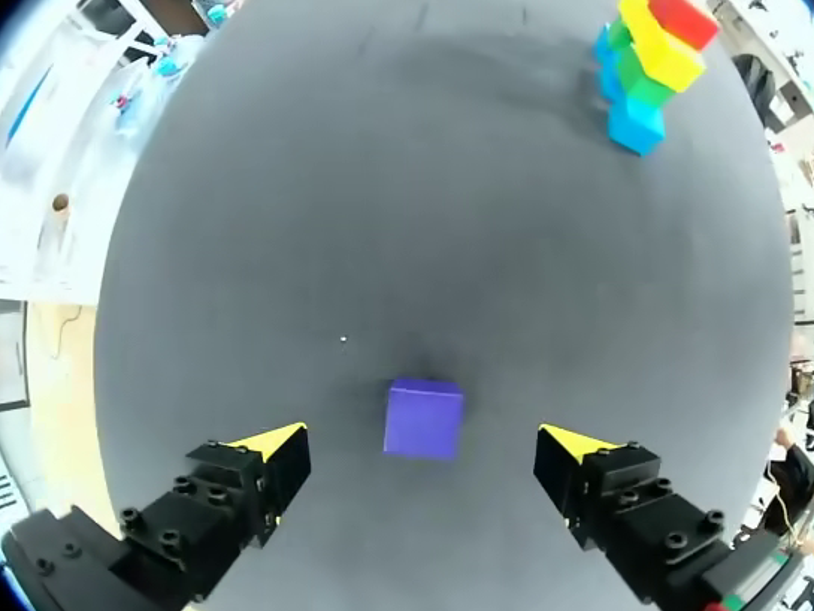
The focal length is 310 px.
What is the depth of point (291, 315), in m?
0.157
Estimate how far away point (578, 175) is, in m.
0.161
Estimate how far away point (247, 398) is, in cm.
15.5
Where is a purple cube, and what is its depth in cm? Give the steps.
Location: (424, 408)
Edge pixels: (388, 415), (459, 423)
Size in the image = sqrt((459 - 388)^2 + (423 - 415)^2) = 71 px
Real size ≈ 3.0 cm
Depth = focal length * real size / size in the image = 310 * 3.0 / 71 = 13.1 cm
